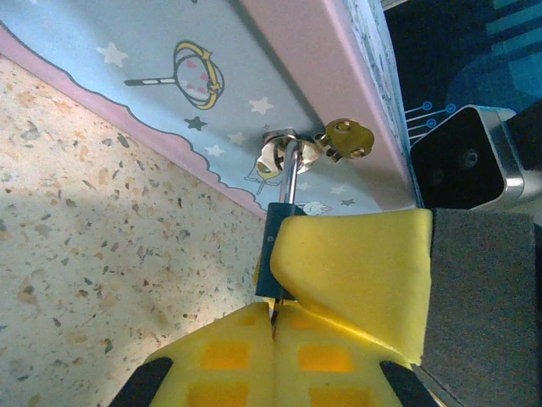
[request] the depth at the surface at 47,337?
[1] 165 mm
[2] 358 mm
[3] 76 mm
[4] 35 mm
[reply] 3
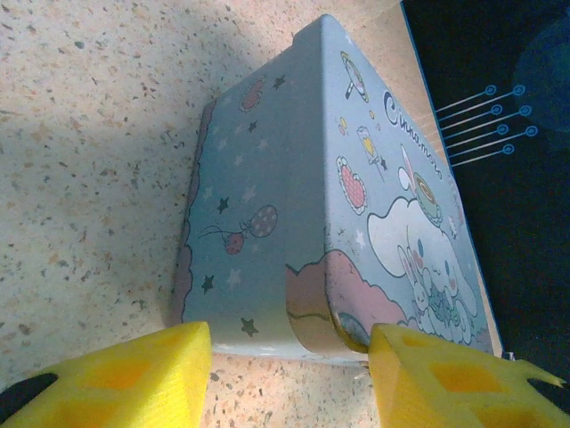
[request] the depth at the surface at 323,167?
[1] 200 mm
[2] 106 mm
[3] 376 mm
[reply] 2
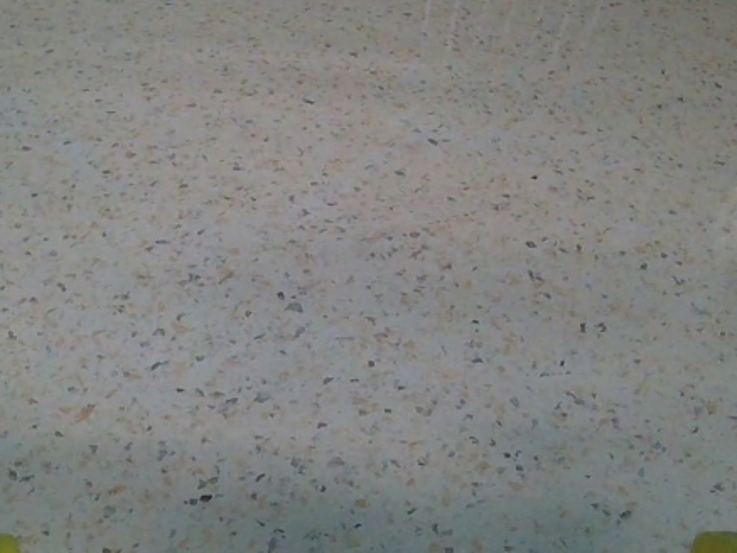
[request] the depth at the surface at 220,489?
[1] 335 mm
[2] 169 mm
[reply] 2
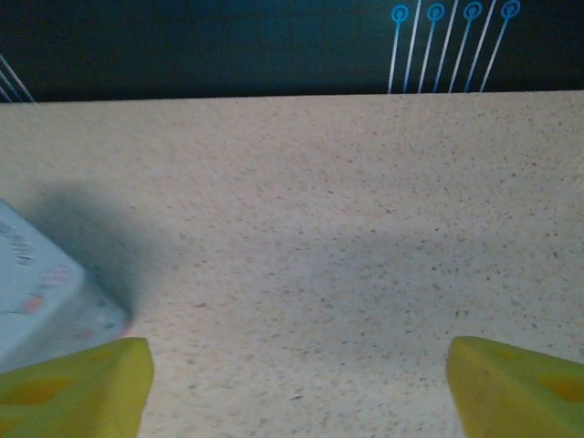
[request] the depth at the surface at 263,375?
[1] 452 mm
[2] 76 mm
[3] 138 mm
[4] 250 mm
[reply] 4
